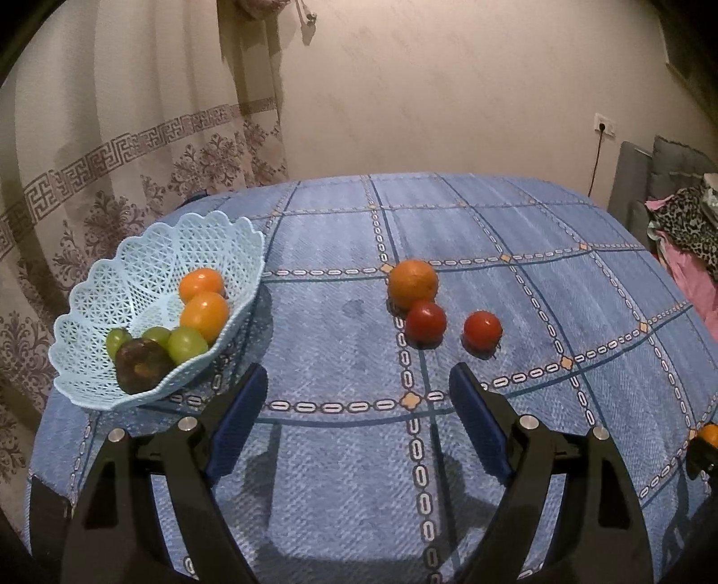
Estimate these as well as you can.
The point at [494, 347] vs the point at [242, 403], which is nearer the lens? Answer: The point at [242, 403].
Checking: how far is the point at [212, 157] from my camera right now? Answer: Approximately 557 millimeters.
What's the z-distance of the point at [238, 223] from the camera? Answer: Approximately 230 millimeters.
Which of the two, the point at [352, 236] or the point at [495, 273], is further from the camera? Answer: The point at [352, 236].
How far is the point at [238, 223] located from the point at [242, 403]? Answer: Approximately 190 millimeters.
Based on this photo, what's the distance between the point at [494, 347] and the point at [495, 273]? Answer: Approximately 89 millimeters.
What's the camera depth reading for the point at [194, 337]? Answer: Approximately 157 millimeters.
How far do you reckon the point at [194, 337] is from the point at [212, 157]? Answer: Approximately 596 millimeters.
